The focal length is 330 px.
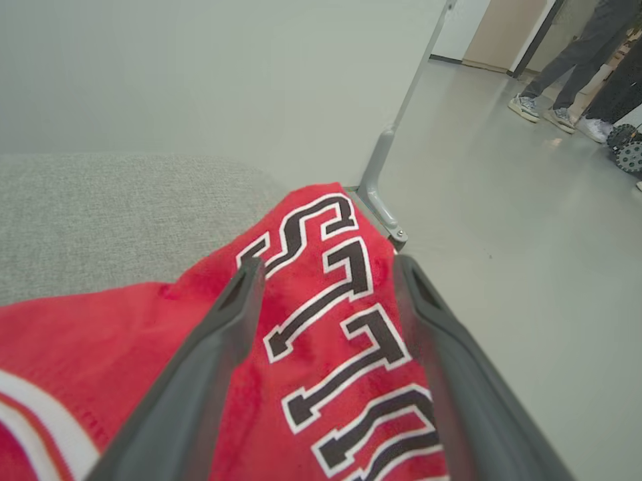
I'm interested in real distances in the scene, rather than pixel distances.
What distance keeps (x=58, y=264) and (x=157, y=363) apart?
0.297 ft

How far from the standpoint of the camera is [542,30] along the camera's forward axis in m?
3.051

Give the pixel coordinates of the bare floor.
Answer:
(523, 281)

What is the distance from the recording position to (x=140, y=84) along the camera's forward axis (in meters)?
0.483

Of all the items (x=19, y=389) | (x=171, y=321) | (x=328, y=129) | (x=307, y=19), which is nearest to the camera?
(x=19, y=389)

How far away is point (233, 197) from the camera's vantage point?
0.246 metres

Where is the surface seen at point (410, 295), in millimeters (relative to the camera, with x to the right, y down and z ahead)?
(24, 15, 88)

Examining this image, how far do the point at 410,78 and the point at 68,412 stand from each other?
79.0 centimetres

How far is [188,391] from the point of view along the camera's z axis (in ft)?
0.212

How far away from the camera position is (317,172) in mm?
771

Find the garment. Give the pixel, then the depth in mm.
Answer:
(89, 333), 118 mm

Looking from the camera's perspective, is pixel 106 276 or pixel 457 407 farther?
pixel 106 276

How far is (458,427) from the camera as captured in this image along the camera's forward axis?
0.063 metres

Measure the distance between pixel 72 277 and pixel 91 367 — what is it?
0.070 meters

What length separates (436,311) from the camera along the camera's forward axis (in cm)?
8.3

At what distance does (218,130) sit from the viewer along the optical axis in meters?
0.591

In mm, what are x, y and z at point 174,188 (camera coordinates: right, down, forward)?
(-105, -38, 235)

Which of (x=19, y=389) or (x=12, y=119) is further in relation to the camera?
(x=12, y=119)

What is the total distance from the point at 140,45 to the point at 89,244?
16.18 inches
